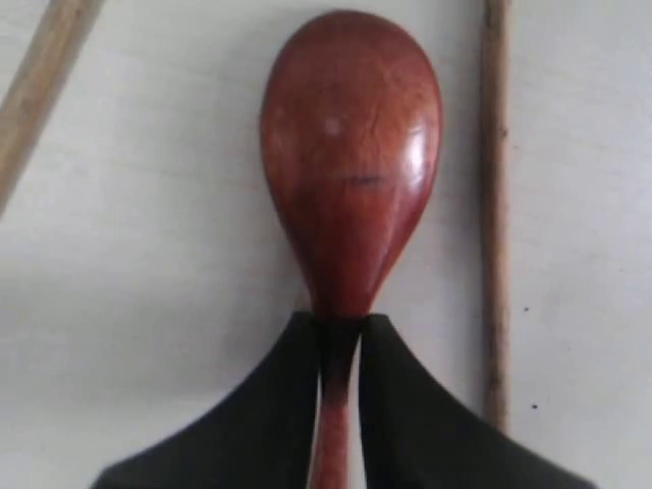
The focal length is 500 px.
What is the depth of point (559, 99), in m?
0.12
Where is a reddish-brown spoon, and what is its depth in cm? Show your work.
Position in the image: (351, 117)
Edges: (265, 166), (436, 166)
Size in the image = 436 − 265 = 171 px
Actual size ≈ 3.7 cm
Distance = focal length × actual size ÷ size in the image = 500 × 3.7 ÷ 171 = 10.8 cm
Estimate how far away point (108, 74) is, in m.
0.10
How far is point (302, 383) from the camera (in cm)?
9.0
